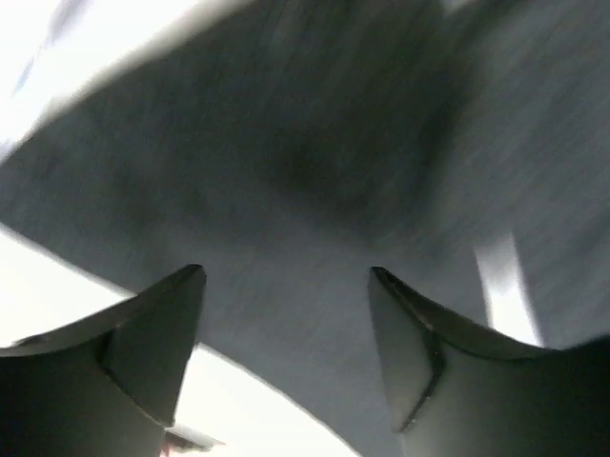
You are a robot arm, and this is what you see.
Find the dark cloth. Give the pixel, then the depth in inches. [315, 143], 5.5 inches
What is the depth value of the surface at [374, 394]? 11.2 inches.
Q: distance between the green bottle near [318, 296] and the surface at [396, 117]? Can't see any green bottle.
